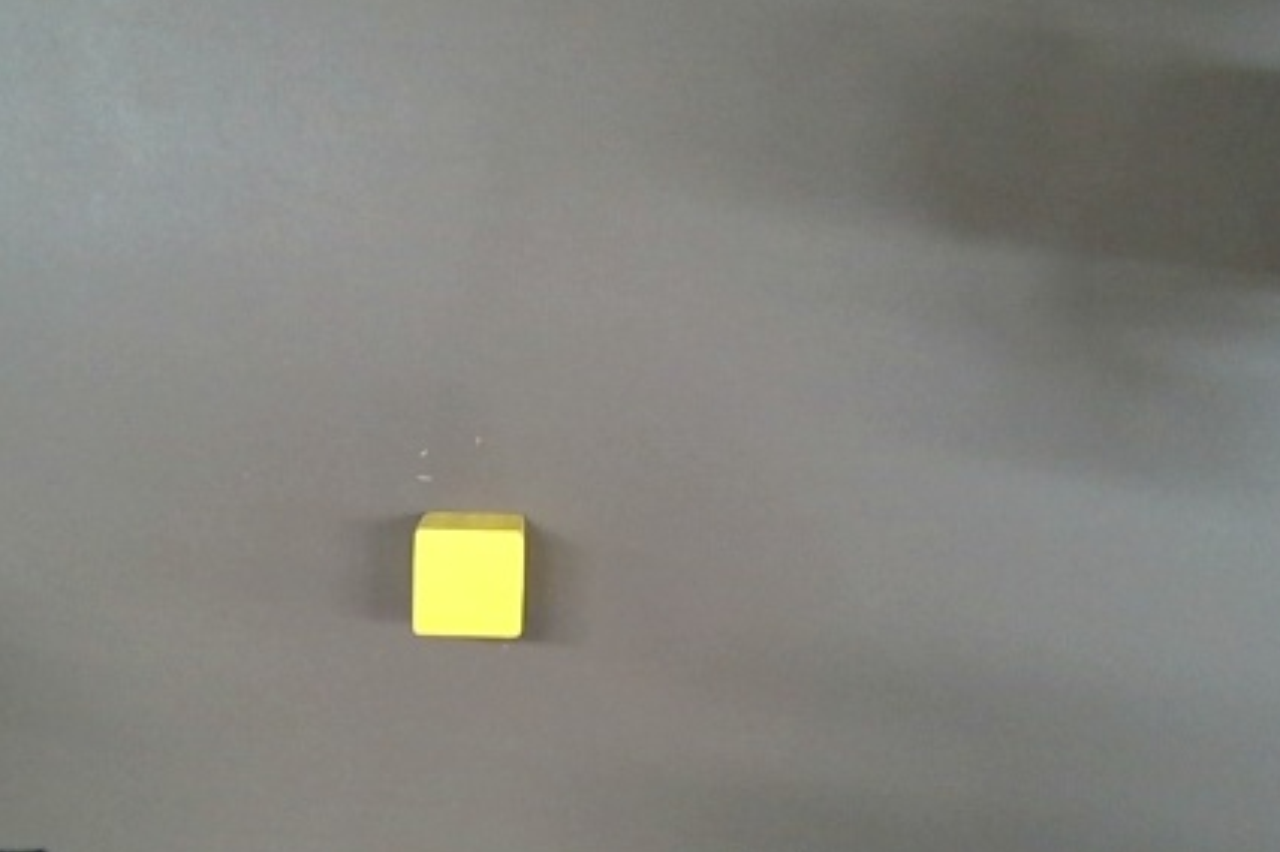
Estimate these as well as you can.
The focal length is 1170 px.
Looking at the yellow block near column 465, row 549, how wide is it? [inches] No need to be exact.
roughly 2in

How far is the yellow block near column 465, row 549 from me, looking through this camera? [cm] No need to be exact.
It's roughly 52cm from the lens.

